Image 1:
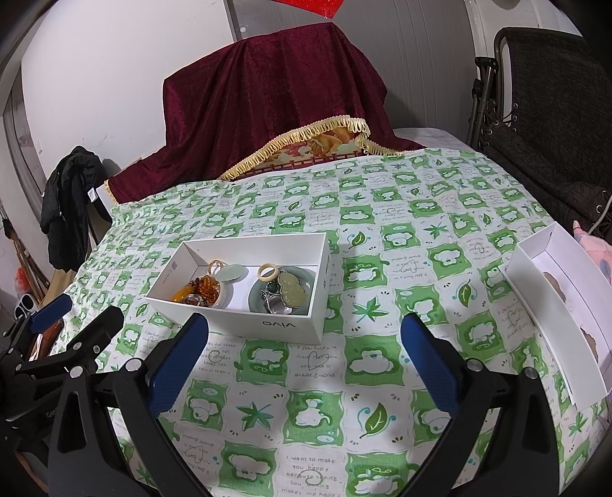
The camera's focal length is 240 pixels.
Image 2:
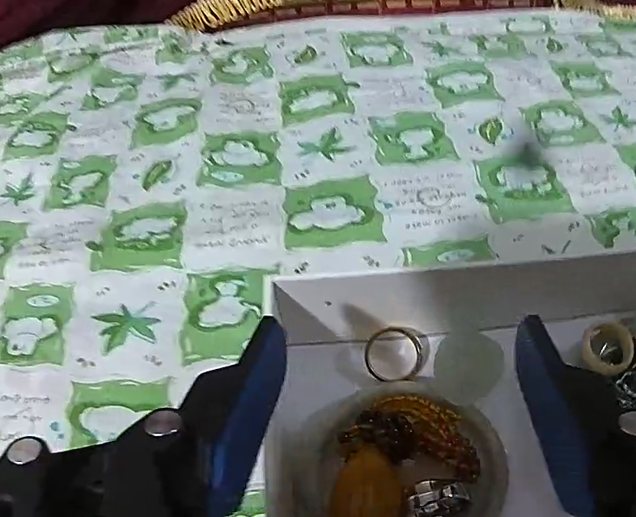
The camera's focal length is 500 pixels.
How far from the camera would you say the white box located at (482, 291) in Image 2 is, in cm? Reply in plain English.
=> Somewhere near 16.7 cm.
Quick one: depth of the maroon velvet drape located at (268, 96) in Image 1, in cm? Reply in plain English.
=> 37.7 cm from the camera.
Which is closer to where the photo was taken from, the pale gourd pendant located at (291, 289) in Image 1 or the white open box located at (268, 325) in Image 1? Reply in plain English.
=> The white open box is nearer the lens.
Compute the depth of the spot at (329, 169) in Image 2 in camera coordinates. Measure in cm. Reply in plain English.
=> The depth is 25.1 cm.
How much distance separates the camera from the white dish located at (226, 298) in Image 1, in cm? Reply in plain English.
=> I'd say 24.5 cm.
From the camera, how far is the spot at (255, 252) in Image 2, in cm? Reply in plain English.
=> 22.0 cm from the camera.
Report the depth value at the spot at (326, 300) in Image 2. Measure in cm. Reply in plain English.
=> Roughly 16.9 cm from the viewpoint.
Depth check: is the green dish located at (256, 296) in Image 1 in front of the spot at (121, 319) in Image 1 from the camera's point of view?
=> No
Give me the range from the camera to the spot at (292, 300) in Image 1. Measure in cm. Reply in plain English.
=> I'd estimate 21.3 cm.
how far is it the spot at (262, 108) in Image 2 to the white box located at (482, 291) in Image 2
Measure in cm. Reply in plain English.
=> My estimate is 18.4 cm.
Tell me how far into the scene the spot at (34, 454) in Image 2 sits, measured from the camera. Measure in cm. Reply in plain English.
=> Depth: 7.0 cm.
